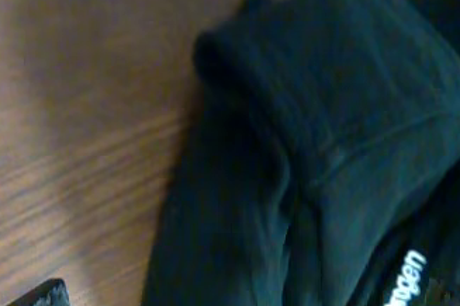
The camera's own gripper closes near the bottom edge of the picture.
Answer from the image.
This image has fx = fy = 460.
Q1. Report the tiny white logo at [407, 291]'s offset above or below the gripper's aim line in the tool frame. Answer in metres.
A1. 0.064 m down

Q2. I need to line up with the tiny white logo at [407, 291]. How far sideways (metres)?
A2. 0.064 m right

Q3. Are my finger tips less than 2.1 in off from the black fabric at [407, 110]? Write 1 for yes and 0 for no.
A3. 0

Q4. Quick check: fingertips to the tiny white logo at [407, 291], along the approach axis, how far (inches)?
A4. Approx. 2.7 in

